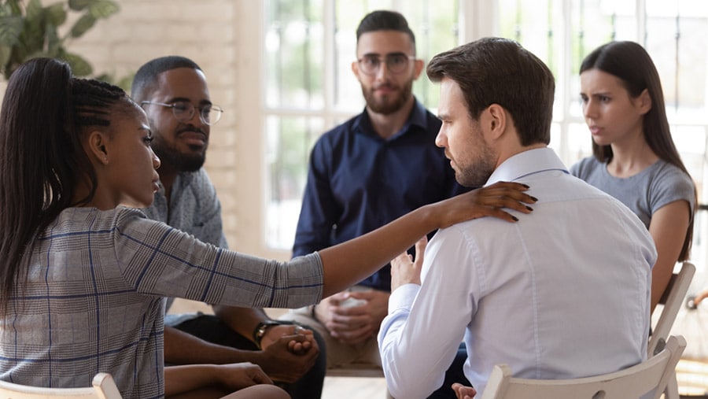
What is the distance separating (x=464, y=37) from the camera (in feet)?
12.1

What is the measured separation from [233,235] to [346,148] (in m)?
1.26

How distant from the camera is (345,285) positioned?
62.9 inches

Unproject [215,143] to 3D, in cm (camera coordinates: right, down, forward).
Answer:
(-64, -26, 392)

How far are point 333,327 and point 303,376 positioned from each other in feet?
1.44

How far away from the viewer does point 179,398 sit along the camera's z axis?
1.80 metres

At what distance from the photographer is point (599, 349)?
142 centimetres

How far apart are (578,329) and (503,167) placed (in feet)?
1.06

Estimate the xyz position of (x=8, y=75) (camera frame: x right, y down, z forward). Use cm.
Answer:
(-133, -48, 323)

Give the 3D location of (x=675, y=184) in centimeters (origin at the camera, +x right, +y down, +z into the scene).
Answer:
(87, -4, 226)

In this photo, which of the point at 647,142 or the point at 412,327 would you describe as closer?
the point at 412,327

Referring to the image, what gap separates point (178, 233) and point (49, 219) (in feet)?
0.73

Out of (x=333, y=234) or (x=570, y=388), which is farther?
(x=333, y=234)

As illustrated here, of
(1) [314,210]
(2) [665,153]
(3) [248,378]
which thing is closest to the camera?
(3) [248,378]

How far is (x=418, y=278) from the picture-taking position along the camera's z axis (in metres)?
1.66

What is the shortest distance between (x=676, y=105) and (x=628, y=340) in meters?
2.33

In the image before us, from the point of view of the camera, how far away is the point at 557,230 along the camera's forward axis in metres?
1.41

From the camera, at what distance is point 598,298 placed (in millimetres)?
1407

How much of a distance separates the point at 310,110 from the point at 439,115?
239 centimetres

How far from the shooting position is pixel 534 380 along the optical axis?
4.12 ft

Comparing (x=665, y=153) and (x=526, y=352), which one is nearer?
(x=526, y=352)

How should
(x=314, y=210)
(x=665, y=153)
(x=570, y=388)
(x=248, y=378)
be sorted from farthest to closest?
(x=314, y=210), (x=665, y=153), (x=248, y=378), (x=570, y=388)

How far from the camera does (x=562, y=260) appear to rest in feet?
4.57
